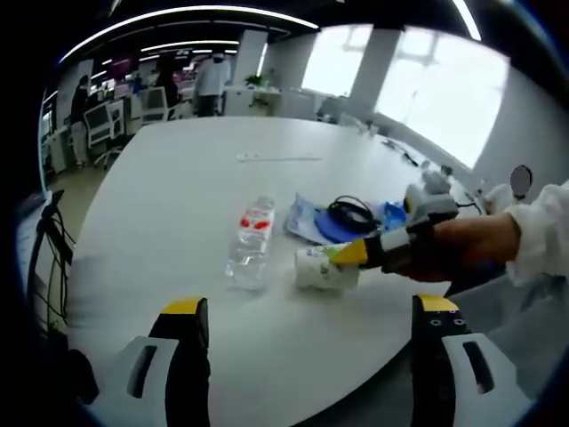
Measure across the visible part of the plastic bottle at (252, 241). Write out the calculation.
Physical size: about 4.4 cm
Endpoints: (235, 239), (267, 244)
Apparent size = sqrt((267 - 235)^2 + (244 - 239)^2) = 32 px
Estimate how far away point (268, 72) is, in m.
4.407
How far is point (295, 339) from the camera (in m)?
0.206
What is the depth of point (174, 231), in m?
0.277
